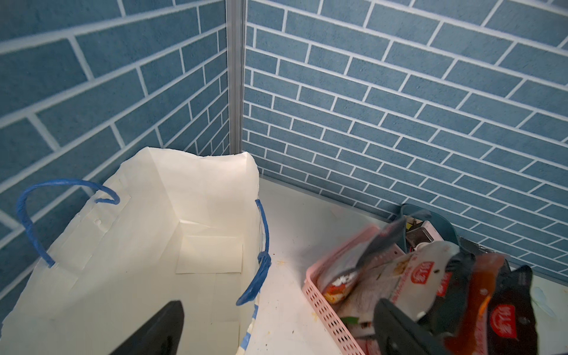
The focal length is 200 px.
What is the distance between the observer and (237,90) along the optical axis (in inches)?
20.81

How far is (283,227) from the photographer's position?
0.58 meters

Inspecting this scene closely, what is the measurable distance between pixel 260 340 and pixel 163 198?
1.073ft

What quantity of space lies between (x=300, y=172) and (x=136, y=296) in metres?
0.50

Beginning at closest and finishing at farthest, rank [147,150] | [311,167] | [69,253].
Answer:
[69,253] → [147,150] → [311,167]

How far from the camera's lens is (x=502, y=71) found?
0.37m

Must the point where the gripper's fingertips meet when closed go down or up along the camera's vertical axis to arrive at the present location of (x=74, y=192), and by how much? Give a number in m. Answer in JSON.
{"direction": "up", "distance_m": 0.049}

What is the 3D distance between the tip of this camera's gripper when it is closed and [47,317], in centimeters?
26.3

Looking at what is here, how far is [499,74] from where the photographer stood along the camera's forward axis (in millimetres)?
370

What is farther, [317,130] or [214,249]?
[317,130]

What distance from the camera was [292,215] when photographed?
23.89 inches

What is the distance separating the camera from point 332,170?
2.027 feet

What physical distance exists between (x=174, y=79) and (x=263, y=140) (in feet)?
1.05

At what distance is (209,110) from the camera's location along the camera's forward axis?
0.47 m

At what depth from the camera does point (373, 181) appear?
0.60m

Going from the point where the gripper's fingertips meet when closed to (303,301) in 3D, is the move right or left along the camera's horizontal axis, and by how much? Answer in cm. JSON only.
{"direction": "right", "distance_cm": 5.9}

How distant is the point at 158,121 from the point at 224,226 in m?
0.26

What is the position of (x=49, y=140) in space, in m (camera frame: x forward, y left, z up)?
(0.195, 0.225, 0.047)

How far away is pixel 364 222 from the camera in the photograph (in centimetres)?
64.4

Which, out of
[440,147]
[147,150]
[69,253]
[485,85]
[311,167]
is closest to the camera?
[69,253]

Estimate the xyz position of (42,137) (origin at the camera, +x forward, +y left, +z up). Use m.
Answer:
(0.190, 0.225, 0.048)

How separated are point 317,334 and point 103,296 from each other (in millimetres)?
389

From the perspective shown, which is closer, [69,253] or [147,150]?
[69,253]

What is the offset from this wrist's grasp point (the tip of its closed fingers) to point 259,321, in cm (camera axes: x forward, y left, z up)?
(32.6, 3.9, -20.8)

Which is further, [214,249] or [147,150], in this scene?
[214,249]

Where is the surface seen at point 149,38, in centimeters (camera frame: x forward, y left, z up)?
(27.3, 17.6, 19.5)

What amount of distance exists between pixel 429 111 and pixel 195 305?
644 millimetres
